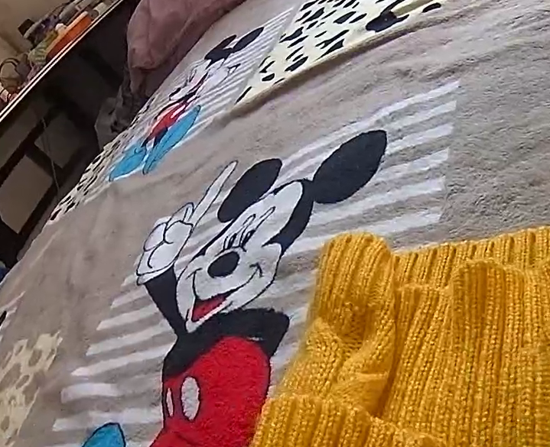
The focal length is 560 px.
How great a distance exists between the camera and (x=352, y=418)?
156mm

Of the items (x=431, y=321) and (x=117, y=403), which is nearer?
(x=431, y=321)

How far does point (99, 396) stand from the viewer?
35.1cm

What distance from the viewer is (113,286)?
47.2 centimetres

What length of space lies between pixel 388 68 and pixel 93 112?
190.0cm

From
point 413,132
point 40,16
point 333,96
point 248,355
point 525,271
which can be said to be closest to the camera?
point 525,271

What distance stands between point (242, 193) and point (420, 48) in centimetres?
17.5

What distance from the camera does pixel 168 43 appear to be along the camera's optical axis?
4.247 ft

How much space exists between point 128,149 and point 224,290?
54.4cm

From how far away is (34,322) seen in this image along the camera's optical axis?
1.891 feet

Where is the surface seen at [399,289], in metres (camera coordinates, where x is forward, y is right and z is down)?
(0.222, 0.049, 0.026)

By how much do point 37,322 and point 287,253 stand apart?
37.5cm

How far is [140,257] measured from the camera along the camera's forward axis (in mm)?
477

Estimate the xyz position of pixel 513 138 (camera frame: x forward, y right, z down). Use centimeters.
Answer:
(26.3, 11.5, -4.6)

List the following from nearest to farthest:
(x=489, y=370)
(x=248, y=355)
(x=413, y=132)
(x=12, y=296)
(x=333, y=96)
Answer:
1. (x=489, y=370)
2. (x=248, y=355)
3. (x=413, y=132)
4. (x=333, y=96)
5. (x=12, y=296)

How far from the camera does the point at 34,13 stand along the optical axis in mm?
1925

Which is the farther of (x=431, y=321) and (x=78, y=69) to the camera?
(x=78, y=69)

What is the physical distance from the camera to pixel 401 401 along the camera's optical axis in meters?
0.182

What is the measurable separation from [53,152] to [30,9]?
571 mm

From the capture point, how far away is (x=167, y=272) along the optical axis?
421mm

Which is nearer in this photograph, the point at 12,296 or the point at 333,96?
the point at 333,96

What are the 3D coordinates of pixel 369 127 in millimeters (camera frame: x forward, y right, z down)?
(368, 60, -64)

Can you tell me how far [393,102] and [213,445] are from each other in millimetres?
245
